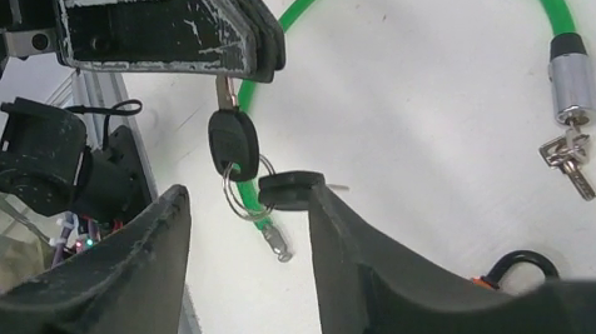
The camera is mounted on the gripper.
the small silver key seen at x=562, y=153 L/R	right
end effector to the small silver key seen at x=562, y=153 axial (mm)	89
